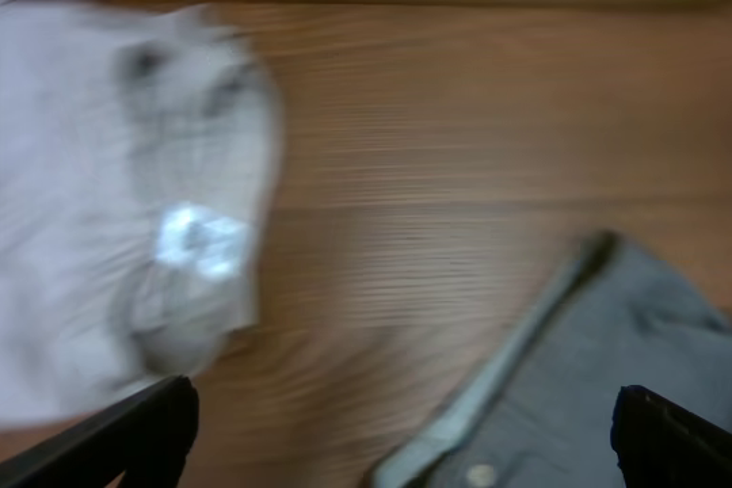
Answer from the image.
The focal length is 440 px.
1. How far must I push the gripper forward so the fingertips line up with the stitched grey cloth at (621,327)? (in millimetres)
That'd be 200 mm.
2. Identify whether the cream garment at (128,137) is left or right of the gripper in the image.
Left, I think.
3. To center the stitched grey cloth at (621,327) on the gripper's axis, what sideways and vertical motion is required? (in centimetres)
It's 16.1 cm to the right and 12.9 cm down.
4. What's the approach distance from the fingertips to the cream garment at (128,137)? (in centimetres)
Something like 18.9 cm.
